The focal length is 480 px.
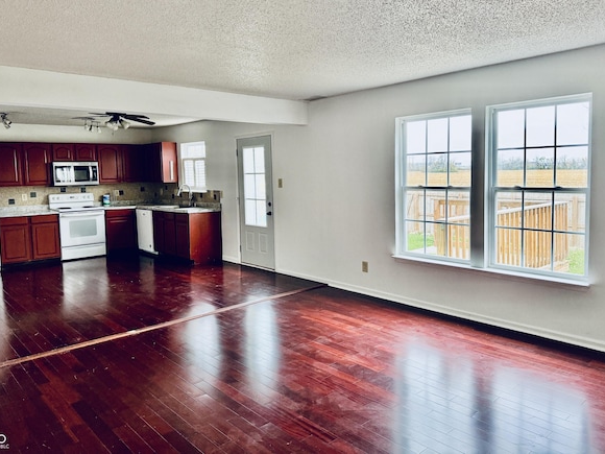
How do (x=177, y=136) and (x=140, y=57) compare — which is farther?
(x=177, y=136)

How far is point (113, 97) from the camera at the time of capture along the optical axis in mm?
4441

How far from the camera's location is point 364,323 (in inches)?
179

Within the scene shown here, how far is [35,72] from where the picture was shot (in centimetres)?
402

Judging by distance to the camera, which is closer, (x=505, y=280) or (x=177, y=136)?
(x=505, y=280)

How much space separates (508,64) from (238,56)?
7.51 feet

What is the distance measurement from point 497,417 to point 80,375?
9.31ft

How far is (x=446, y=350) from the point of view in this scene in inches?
151

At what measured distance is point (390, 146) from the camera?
517 centimetres

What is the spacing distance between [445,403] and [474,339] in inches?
48.1

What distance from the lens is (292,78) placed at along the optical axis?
15.1 feet

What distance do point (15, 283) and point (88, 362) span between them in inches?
143

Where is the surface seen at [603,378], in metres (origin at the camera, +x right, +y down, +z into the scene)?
(2.05, 1.03, 3.25)

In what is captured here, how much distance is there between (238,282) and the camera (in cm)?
636

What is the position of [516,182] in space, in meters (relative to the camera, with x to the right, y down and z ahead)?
(1.88, -0.39, 4.20)

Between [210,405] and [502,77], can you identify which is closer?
[210,405]

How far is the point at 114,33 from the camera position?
3088mm

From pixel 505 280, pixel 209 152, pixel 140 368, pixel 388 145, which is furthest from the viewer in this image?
pixel 209 152

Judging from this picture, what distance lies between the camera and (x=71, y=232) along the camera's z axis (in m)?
8.30

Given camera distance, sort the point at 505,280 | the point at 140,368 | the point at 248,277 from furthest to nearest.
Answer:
the point at 248,277 → the point at 505,280 → the point at 140,368

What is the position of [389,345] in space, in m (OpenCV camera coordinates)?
(0.71, 0.98, 3.95)

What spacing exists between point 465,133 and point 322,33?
2.03 metres

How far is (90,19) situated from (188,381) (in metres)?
2.38
